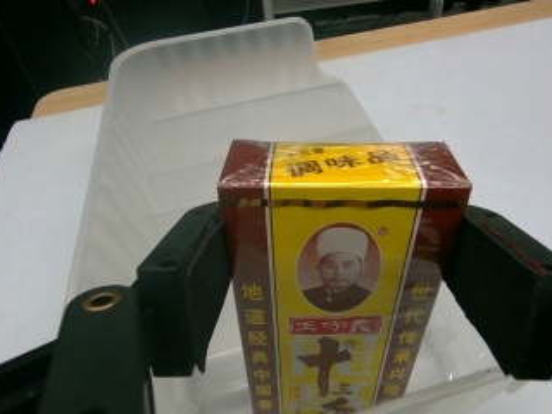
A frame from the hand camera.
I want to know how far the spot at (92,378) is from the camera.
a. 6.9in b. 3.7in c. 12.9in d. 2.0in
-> d. 2.0in
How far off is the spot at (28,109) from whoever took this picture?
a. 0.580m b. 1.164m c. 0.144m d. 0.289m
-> b. 1.164m
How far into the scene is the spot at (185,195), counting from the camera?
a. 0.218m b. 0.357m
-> a. 0.218m
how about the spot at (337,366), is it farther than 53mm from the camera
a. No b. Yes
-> b. Yes
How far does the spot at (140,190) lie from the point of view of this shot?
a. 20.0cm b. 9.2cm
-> a. 20.0cm
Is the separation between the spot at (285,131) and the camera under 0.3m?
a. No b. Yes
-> b. Yes
